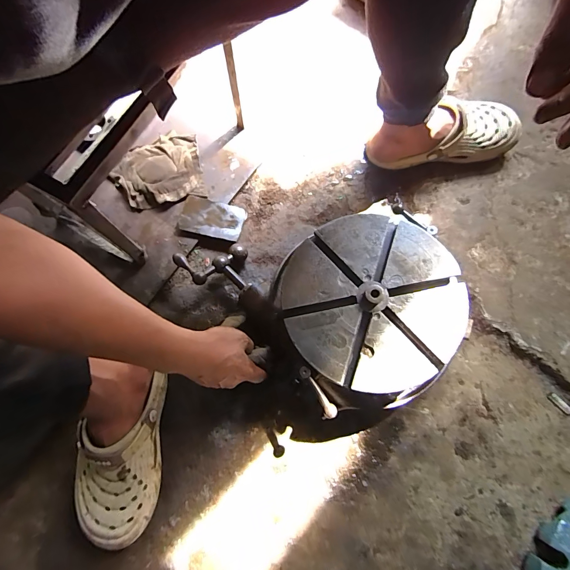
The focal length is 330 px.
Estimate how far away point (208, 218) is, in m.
0.589
